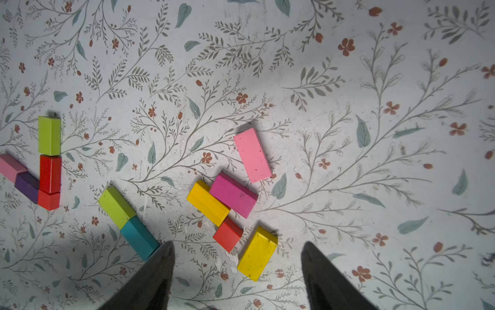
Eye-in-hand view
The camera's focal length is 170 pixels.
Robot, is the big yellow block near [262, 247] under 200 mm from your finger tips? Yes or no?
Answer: Yes
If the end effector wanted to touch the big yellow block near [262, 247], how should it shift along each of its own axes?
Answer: Right 27 mm, then down 115 mm, then forward 87 mm
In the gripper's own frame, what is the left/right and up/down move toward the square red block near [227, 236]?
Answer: Left 18 mm, then down 112 mm
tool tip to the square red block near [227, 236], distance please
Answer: 151 mm
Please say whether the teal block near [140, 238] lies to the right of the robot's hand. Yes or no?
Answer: No
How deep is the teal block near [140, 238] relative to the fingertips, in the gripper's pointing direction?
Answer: 121 mm
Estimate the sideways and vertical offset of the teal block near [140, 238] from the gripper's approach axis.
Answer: Left 156 mm, then down 144 mm
